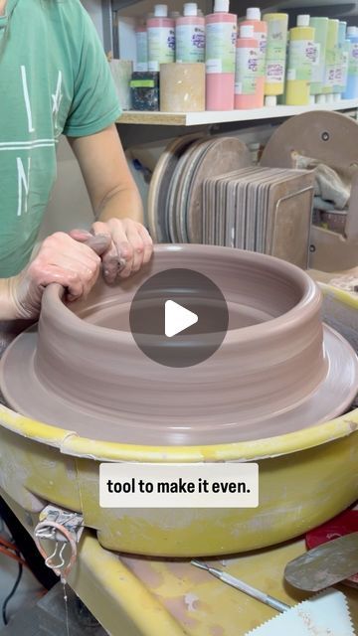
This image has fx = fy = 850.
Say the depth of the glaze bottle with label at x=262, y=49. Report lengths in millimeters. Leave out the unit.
1695
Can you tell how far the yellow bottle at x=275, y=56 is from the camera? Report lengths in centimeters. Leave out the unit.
176.1
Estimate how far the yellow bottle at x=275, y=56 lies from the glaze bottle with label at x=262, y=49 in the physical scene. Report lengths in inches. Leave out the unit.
3.0
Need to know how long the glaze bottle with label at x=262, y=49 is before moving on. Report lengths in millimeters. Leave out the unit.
195
